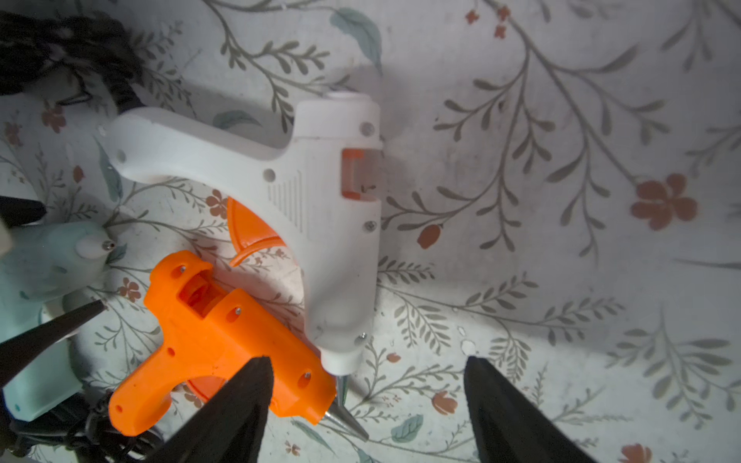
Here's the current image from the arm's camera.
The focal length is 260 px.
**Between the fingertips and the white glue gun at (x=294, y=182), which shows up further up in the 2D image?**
The white glue gun at (x=294, y=182)

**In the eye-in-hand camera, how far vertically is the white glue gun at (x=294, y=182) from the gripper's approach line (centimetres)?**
Up by 5.9 cm

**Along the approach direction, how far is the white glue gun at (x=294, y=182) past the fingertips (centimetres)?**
2.8 cm

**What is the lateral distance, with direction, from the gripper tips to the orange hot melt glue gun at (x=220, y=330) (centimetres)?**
Left by 6.9 cm

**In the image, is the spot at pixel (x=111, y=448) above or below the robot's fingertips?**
Below

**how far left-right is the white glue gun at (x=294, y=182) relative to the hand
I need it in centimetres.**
Left by 2.7 cm

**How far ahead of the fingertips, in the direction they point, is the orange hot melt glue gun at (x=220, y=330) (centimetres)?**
2.4 cm

